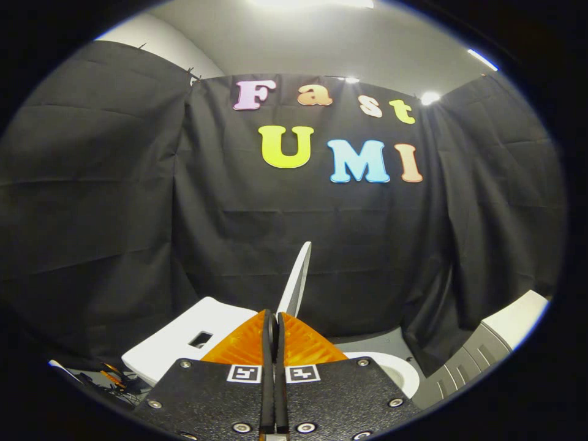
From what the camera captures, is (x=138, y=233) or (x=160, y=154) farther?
(x=160, y=154)

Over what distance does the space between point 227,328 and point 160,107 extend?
4.215 feet

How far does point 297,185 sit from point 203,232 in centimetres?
60.1

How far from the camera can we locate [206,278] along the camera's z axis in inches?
40.12

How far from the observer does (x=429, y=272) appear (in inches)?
42.38

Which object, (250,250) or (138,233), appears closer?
(138,233)

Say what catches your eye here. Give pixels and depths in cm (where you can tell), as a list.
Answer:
- white toilet lid (297, 278)
- white tank (180, 337): 30.2 cm
- white toilet seat ring (401, 370)

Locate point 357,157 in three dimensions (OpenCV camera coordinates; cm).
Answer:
(39.3, -44.2, 114.0)

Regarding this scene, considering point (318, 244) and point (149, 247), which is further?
point (318, 244)

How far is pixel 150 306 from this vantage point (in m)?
0.700

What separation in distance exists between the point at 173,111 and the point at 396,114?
1.554 m

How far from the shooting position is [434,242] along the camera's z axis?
1077mm

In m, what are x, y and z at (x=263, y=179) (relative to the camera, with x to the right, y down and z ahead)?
(-0.171, -0.269, 1.103)

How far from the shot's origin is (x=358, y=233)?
1102mm

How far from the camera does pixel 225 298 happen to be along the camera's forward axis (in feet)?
3.382

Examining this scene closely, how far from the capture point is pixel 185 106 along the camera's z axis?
0.994m

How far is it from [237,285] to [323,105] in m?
1.450

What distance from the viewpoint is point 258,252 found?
42.23 inches
